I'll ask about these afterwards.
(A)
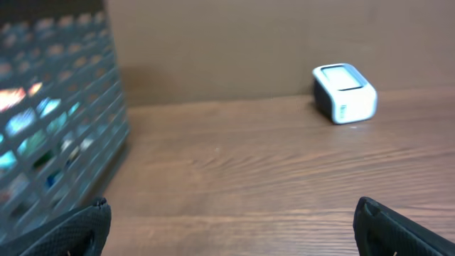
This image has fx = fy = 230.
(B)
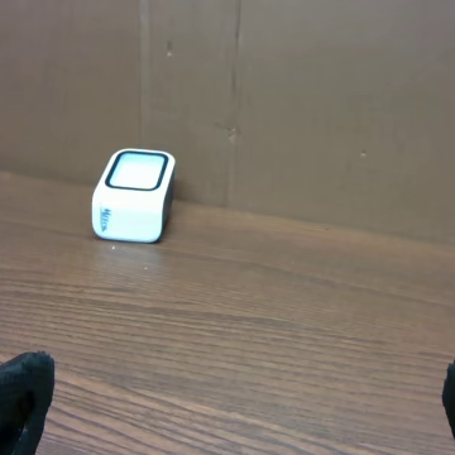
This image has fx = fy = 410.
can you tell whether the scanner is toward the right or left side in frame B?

left

